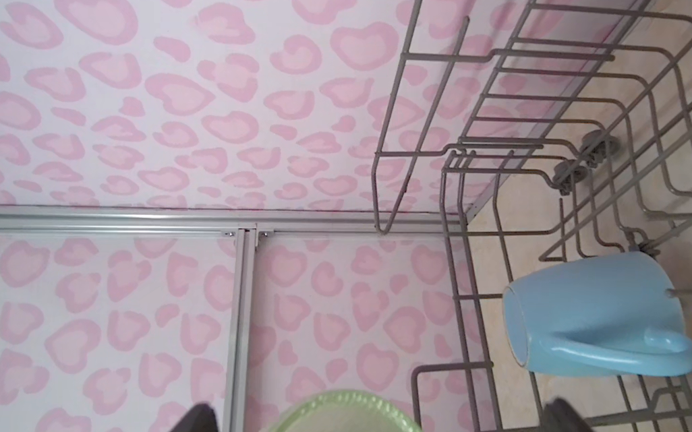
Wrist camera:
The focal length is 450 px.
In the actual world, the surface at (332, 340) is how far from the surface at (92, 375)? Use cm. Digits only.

36.1

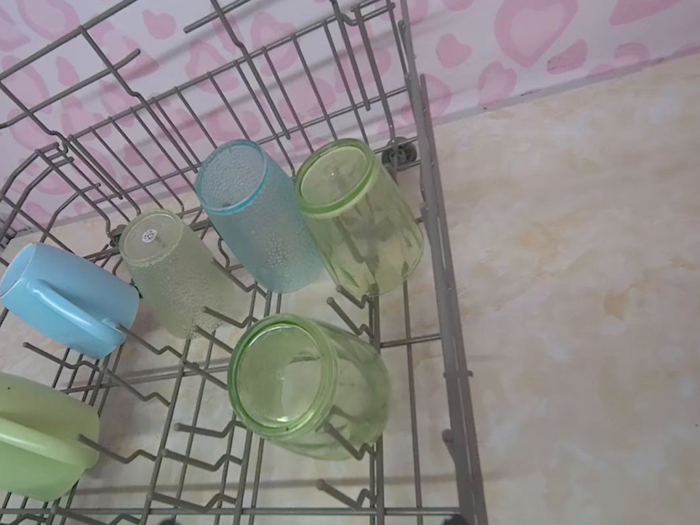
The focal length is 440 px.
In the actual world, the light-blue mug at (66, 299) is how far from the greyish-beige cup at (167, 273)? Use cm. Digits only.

12.5

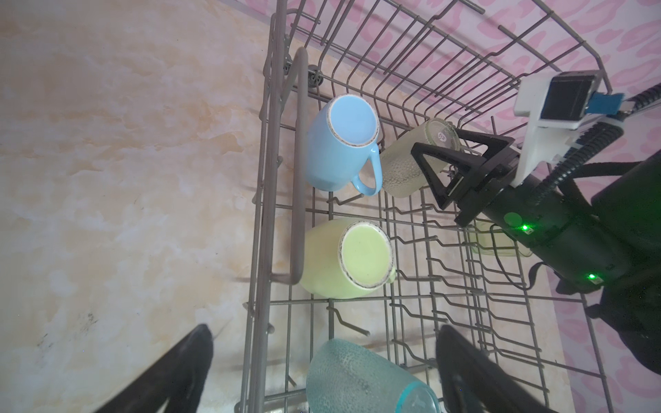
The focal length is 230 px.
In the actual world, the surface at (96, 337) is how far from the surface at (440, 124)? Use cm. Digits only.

43.1

